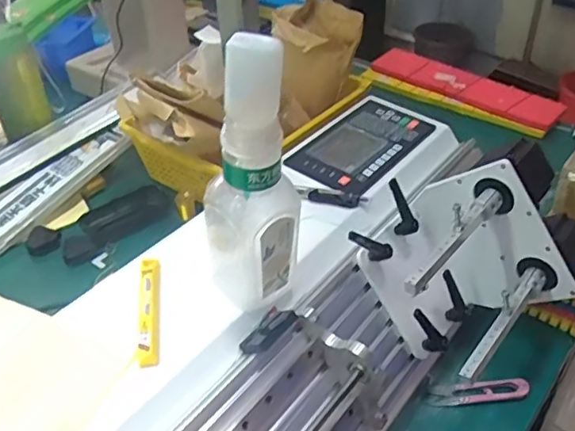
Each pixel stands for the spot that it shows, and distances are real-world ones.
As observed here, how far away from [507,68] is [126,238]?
5.926 feet

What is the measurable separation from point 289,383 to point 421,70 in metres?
0.71

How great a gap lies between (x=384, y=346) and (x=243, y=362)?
0.485 feet

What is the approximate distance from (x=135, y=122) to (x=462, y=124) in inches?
21.54

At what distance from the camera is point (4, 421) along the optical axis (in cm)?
39.7

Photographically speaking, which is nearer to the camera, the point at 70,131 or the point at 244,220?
the point at 244,220

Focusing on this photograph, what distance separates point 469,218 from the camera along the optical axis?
46.2cm

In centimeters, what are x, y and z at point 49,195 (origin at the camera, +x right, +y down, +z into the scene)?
(-30.0, -2.6, 75.1)

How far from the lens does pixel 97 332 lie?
438 mm

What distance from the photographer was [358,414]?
0.48 metres

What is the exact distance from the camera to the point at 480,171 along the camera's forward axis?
0.48m

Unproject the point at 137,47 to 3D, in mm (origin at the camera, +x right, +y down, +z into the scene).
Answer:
(-236, -266, 930)

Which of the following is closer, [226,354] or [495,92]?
[226,354]

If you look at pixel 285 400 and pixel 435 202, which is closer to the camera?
pixel 285 400

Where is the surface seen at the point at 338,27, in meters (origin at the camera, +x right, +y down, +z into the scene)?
(0.068, -0.251, 0.765)

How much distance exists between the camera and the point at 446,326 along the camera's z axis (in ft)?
1.81

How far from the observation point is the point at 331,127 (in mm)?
648

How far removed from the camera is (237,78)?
35.3 centimetres

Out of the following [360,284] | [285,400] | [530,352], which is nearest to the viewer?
[285,400]

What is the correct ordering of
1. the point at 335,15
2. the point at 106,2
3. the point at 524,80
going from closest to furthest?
the point at 335,15 < the point at 106,2 < the point at 524,80

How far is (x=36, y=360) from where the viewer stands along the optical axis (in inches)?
16.69

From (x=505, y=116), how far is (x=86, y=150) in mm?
618

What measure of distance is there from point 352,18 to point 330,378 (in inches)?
18.53
